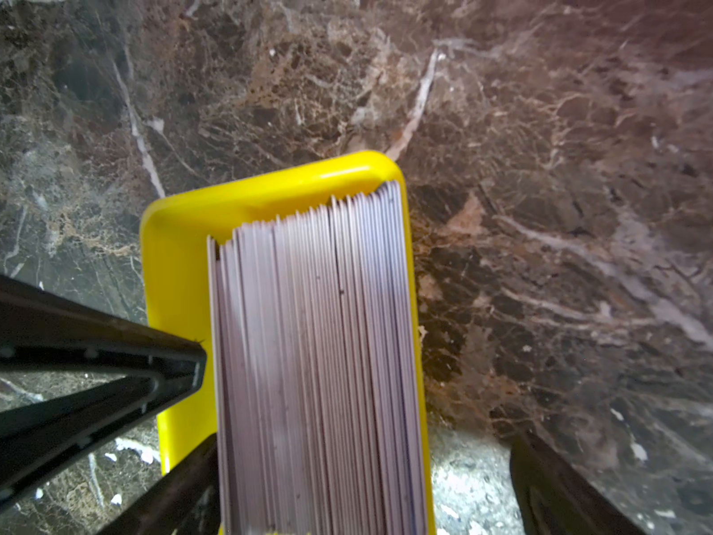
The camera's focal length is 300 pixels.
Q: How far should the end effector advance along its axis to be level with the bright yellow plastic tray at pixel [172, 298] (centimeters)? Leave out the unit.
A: 3.1
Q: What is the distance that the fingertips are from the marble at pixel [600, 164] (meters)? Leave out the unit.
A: 0.118
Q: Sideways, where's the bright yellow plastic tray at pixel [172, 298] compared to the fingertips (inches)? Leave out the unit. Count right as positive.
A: -2.7
